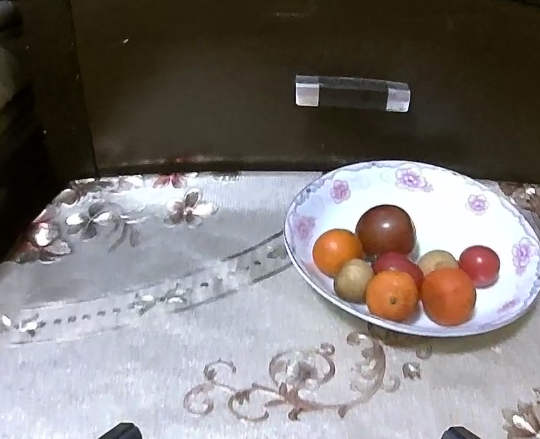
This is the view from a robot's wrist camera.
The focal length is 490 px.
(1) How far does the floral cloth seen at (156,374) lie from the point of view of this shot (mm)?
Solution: About 268 mm from the camera.
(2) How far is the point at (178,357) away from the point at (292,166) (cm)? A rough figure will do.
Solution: Estimated: 21 cm.
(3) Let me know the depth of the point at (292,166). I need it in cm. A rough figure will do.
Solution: Roughly 43 cm.
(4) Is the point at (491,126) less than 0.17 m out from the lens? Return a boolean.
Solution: false
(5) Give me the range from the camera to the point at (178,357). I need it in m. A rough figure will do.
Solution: Approximately 0.28 m.
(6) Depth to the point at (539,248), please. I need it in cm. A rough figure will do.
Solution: Estimated at 30 cm.
